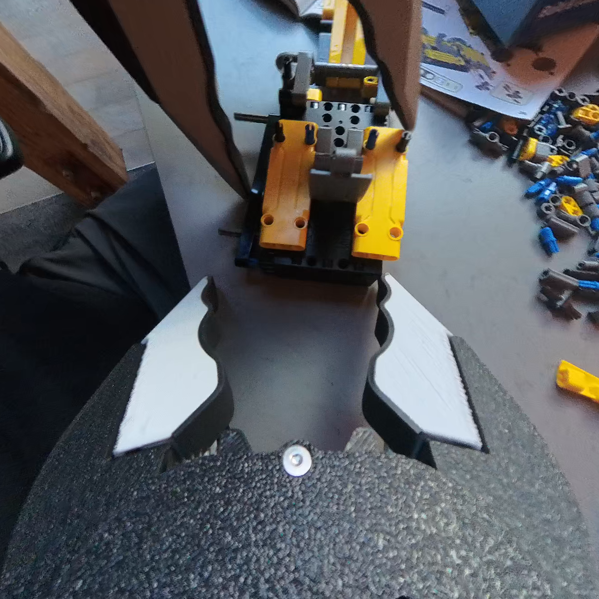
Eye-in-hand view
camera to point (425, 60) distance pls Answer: 18.0 cm.
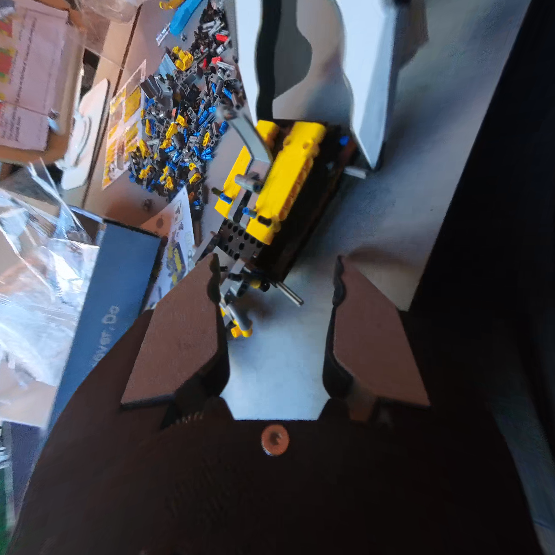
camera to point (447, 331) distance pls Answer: 12.8 cm.
